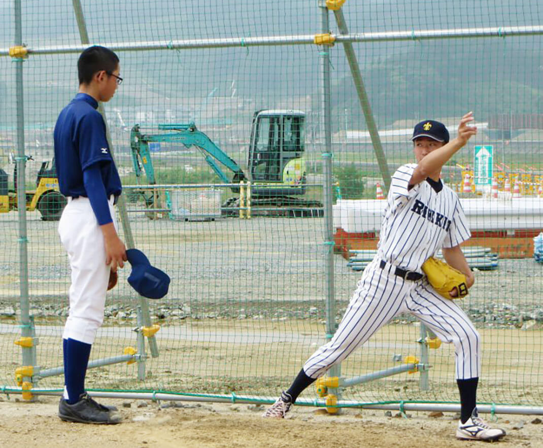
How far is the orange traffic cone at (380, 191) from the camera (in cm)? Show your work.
Opposite edges: (376, 182), (380, 199)
Actual size ≈ 33.5 cm
Size in the image = √((380 − 376)² + (199 − 182)²) = 17 px
Focal length ≈ 810 px
Depth = focal length × actual size ÷ size in the image = 810 × 33.5 ÷ 17 = 1596.2 cm
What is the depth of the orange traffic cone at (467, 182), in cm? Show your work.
Opposite edges: (467, 172), (467, 192)
Actual size ≈ 36.0 cm
Size in the image = 192 − 172 = 20 px
Depth = focal length × actual size ÷ size in the image = 810 × 36.0 ÷ 20 = 1458.0 cm
